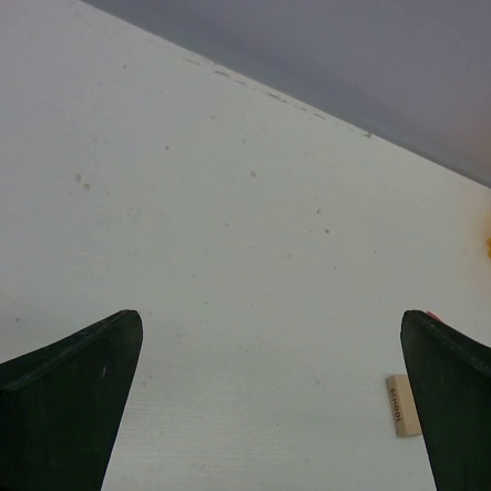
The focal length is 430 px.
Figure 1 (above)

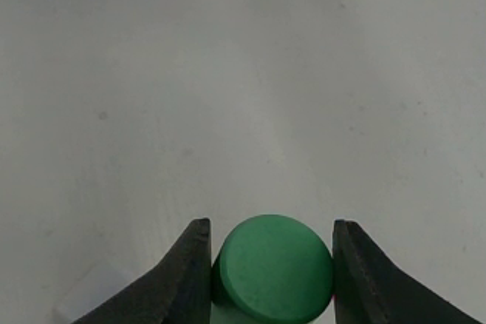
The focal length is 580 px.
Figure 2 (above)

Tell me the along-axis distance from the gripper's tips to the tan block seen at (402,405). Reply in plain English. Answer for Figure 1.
10.6 centimeters ahead.

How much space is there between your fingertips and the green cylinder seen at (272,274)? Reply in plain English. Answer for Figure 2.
Approximately 2.2 centimeters.

